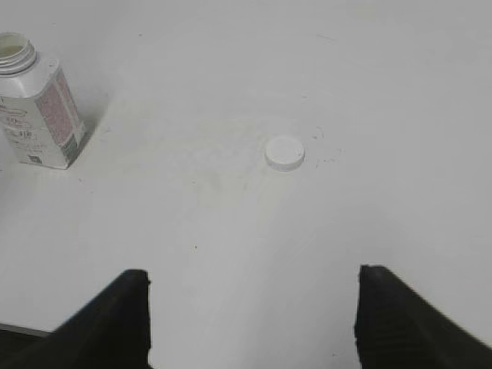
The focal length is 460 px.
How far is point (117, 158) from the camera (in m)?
0.455
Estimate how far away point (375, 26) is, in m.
0.584
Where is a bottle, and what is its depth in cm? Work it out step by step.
Position in the image: (26, 93)
Opposite edges: (2, 34), (56, 167)
Size in pixels = √((56 - 2)² + (167 - 34)²) = 144 px
Real size ≈ 12.5 cm
Distance = focal length · real size / size in pixels = 460 · 12.5 / 144 = 39.9 cm
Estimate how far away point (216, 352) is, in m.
0.339
